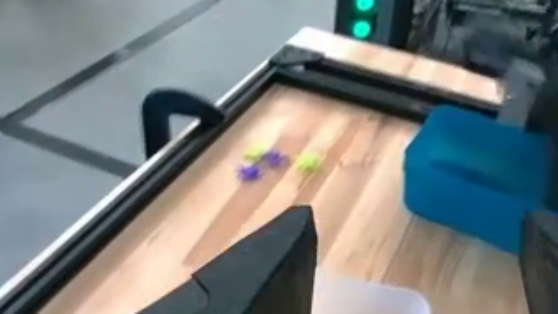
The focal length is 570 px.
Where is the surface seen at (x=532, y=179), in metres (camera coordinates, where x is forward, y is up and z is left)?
(0.594, -0.025, -0.279)

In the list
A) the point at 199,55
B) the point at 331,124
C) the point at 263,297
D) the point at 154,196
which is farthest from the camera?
the point at 199,55

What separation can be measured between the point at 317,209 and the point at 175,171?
0.513 ft

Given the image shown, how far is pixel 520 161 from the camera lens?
59.8 centimetres

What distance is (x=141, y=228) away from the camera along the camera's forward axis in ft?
1.858

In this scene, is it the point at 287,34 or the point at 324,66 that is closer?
the point at 324,66

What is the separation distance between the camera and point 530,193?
599mm

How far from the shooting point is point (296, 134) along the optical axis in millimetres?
695

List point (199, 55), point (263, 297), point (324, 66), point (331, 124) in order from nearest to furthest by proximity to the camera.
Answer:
point (263, 297)
point (331, 124)
point (324, 66)
point (199, 55)

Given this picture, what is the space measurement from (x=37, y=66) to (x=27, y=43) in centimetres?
23.9

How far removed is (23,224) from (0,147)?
1.379 ft

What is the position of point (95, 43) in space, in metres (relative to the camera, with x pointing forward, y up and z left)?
(2.696, 0.512, 0.804)

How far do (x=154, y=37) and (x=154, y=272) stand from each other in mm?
2376

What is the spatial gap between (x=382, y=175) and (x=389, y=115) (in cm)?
12.5

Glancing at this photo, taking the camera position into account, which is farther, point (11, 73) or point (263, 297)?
point (11, 73)

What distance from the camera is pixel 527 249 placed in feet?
0.312

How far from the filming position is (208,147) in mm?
668

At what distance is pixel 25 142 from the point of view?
2.098 meters

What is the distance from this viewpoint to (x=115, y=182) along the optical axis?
1926 mm

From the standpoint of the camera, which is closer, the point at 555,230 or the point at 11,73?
the point at 555,230

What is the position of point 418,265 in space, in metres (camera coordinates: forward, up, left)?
(0.530, -0.103, -0.132)

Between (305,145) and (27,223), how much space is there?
134.9 cm

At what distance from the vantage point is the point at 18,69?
2.503 metres
